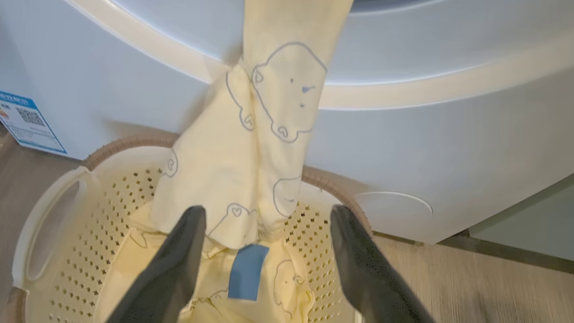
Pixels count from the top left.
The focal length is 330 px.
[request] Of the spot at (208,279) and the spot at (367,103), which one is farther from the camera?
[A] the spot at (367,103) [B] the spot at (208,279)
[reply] [B]
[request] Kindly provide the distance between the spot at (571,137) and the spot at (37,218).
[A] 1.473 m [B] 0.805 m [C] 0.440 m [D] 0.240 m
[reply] [C]
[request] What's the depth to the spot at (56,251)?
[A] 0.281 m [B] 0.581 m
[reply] [A]
